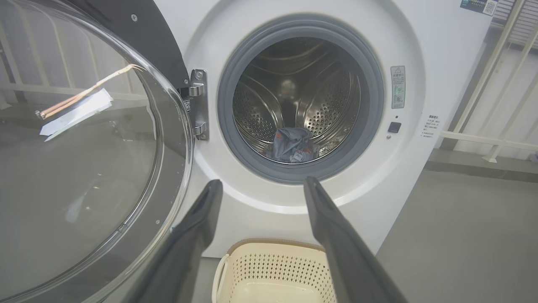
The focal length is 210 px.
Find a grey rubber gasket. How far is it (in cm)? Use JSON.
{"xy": [299, 25], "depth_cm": 34.2}
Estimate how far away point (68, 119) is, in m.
0.17
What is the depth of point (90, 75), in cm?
18.0
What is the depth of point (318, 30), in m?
0.34
